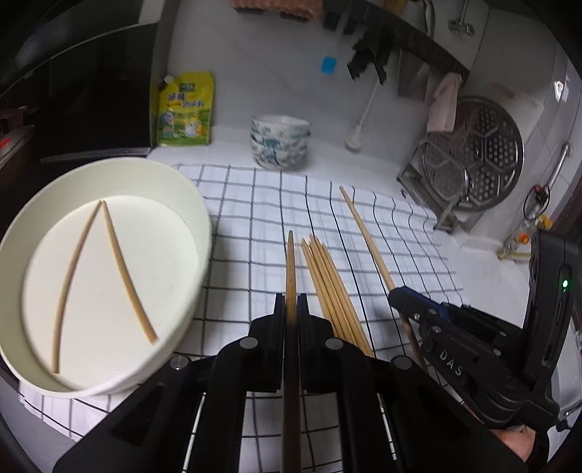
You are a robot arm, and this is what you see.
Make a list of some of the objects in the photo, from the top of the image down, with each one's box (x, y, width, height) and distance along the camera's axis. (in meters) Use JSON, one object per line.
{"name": "yellow seasoning bag", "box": [157, 72, 57, 74], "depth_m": 0.382}
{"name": "beige cloth", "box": [427, 72, 35, 60], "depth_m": 0.373}
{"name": "white ladle", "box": [345, 82, 35, 71], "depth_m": 0.512}
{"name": "patterned ceramic bowl", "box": [251, 115, 60, 25], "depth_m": 0.350}
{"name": "patterned ceramic bowl", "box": [250, 130, 58, 21], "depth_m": 0.373}
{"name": "patterned ceramic bowl", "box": [251, 138, 56, 32], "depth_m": 0.397}
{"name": "checkered cloth", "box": [20, 164, 447, 309], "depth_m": 0.333}

